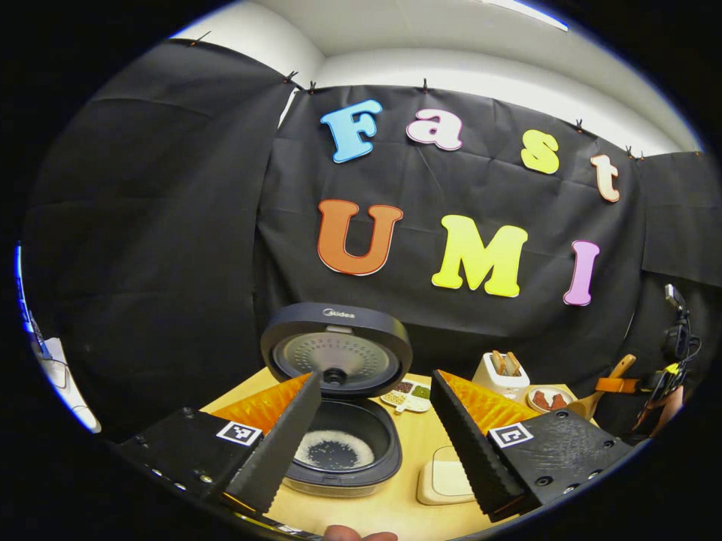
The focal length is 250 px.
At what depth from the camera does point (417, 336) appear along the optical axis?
833 mm

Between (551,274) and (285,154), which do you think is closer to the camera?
(551,274)

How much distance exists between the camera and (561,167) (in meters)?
0.65

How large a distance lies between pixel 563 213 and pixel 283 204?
1.12m

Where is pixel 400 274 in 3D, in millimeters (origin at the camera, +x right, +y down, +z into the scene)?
(140, 17, 849)

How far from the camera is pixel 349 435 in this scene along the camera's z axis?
0.39m

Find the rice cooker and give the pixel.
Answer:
[345, 454]

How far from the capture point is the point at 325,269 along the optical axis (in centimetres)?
88.9

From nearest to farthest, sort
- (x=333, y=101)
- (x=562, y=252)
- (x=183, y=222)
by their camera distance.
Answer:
(x=183, y=222), (x=562, y=252), (x=333, y=101)

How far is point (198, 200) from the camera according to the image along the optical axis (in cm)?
63.8

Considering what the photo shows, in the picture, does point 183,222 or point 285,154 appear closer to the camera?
point 183,222

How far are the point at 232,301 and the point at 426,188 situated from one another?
88.3cm

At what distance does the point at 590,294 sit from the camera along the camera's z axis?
0.62 m

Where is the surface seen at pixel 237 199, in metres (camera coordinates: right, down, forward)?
(-0.466, -0.297, 0.775)

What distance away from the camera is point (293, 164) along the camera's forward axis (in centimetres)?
86.2

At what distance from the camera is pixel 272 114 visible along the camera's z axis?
2.483 feet

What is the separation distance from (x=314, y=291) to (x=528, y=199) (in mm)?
921

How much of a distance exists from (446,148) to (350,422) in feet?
3.33

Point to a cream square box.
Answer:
[447, 477]
